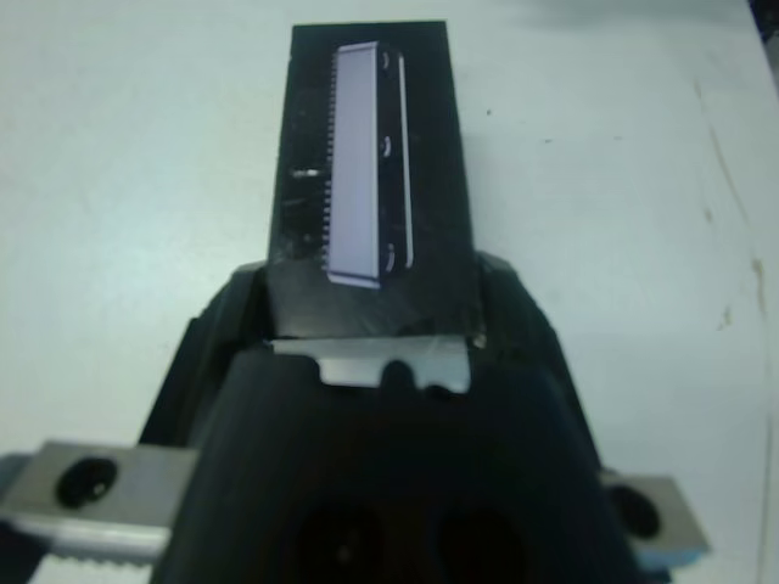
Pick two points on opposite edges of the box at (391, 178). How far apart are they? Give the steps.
Real span ≈ 5.5 cm
Edges: (277, 182), (464, 177)
Apparent span = √((464 - 277)² + (182 - 177)²) = 187 px
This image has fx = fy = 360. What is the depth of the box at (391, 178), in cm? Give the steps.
Depth = focal length · real span / apparent span = 360 · 5.5 / 187 = 10.6 cm
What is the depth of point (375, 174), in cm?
10.4
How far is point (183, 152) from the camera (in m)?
0.17
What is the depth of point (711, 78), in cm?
18.8
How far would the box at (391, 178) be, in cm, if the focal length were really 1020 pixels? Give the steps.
Depth = focal length · real span / apparent span = 1020 · 5.5 / 187 = 30.0 cm
